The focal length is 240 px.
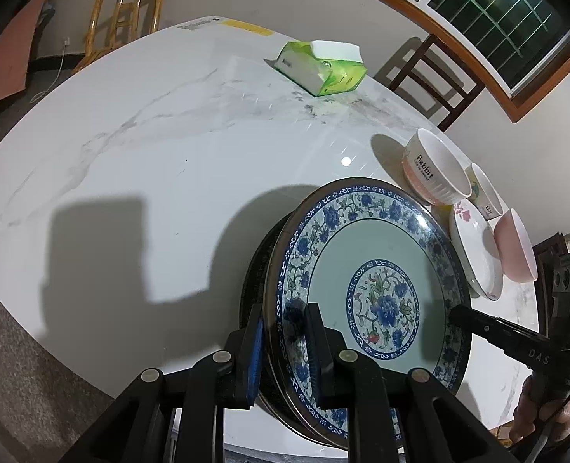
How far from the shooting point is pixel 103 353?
0.104 metres

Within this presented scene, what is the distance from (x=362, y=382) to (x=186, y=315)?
0.383 feet

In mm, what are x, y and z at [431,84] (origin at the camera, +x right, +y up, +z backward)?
(699, 728, -833)

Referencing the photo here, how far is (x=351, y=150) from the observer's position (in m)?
0.280

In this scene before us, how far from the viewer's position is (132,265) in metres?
0.137

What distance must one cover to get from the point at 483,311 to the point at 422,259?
0.219 metres

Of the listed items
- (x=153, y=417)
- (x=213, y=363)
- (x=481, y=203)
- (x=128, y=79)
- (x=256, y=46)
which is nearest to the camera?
(x=153, y=417)

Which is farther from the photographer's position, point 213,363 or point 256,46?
point 256,46

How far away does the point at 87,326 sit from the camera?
10.6cm

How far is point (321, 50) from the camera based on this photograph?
0.268 metres

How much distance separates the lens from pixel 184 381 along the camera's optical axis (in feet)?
0.216

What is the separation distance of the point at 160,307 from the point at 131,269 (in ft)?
0.110

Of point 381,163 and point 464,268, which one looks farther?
point 381,163

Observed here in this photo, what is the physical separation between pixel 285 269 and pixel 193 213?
9.1 cm

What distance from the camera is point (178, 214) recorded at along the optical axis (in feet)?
0.541

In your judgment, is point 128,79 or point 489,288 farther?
point 489,288

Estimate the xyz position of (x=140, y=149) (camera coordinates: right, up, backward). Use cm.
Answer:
(-12.9, 7.6, -17.8)

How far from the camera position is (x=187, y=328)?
133 mm

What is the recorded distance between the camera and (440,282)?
0.593 feet

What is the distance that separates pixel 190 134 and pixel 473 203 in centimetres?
43.6

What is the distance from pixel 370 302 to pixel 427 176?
0.190 meters

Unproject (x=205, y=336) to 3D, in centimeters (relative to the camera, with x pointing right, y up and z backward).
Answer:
(-5.1, -6.6, -13.5)

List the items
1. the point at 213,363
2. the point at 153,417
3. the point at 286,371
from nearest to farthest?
the point at 153,417 → the point at 213,363 → the point at 286,371
